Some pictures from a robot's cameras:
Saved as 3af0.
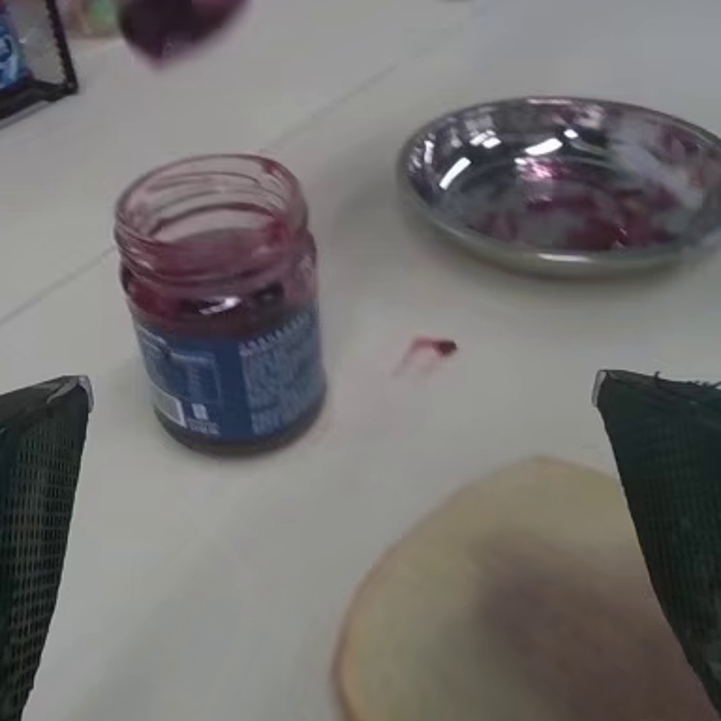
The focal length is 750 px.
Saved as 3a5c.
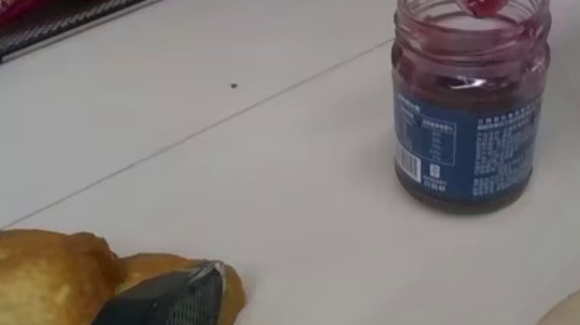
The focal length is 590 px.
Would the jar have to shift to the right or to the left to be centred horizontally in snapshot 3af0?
Right.
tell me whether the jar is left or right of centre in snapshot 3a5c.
Right.
